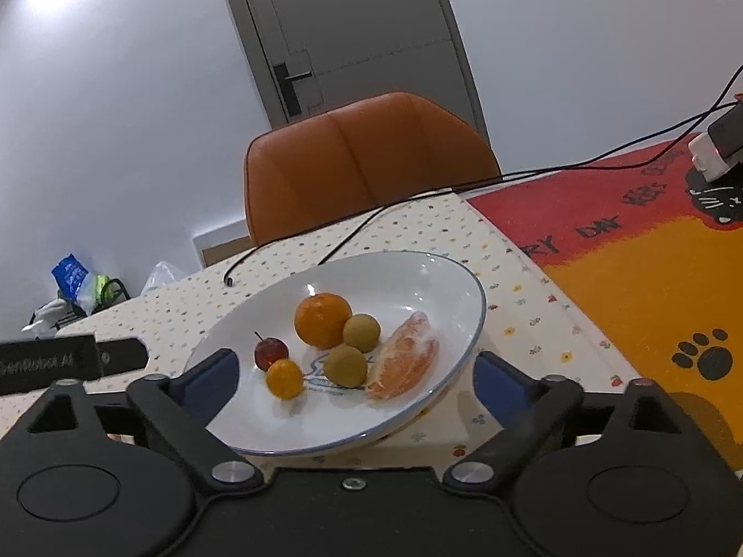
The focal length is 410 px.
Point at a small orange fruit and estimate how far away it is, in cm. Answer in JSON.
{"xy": [322, 314], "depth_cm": 28.5}
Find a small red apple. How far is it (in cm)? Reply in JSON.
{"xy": [270, 349], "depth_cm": 28.6}
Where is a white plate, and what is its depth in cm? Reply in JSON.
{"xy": [386, 284], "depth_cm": 32.1}
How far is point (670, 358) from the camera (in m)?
0.178
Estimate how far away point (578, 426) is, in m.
0.077
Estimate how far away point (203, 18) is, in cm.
144.5
